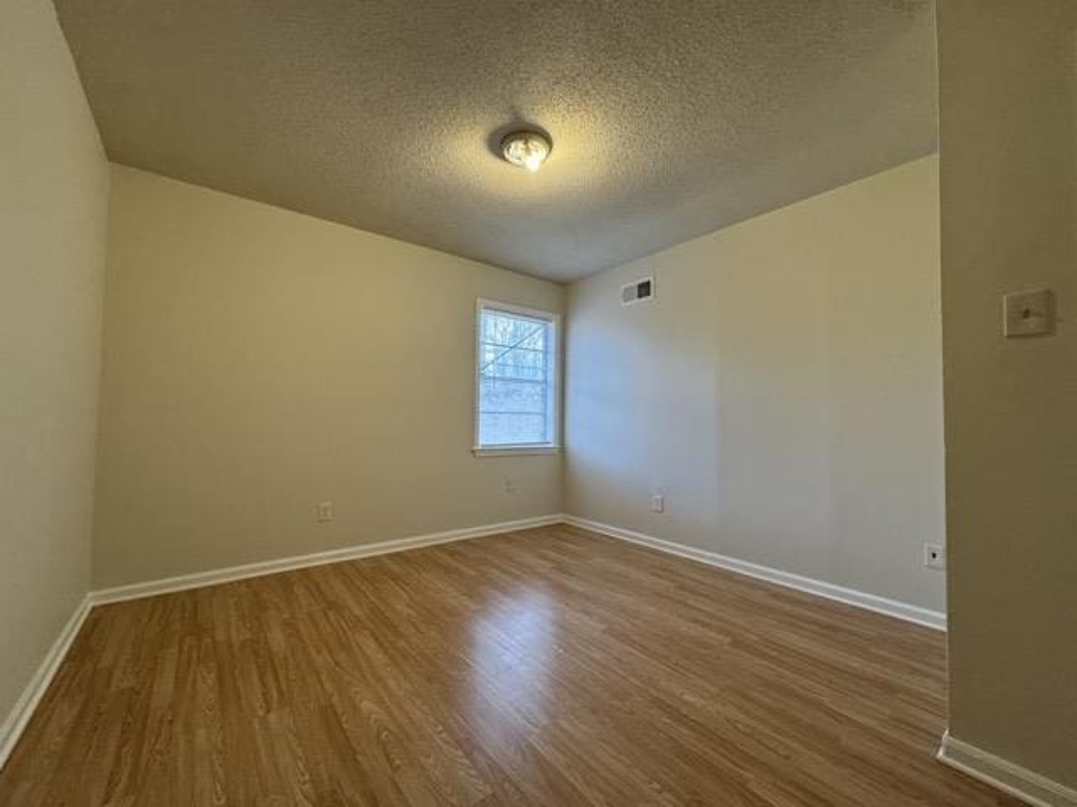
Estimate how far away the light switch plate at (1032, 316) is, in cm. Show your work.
Edges: (1002, 313), (1055, 313)
Physical span ≈ 14.4 cm
Apparent span = 1055 - 1002 = 53 px
Focal length ≈ 440 px
Distance from the camera = focal length · physical span / apparent span = 440 · 14.4 / 53 = 119.5 cm
